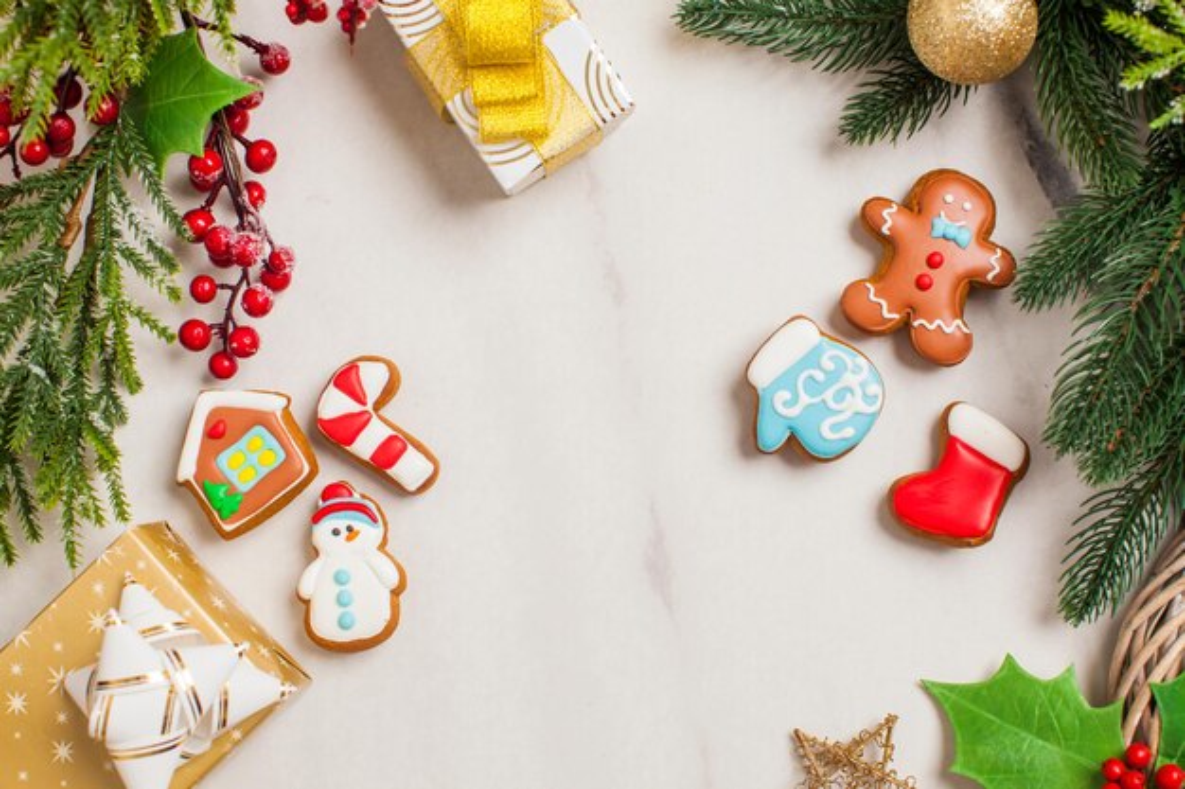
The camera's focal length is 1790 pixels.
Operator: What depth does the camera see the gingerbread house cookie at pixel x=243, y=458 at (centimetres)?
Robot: 70.2 centimetres
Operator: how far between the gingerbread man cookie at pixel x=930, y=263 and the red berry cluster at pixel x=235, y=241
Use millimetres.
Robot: 271 millimetres
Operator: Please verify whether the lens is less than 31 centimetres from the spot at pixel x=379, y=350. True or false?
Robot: false
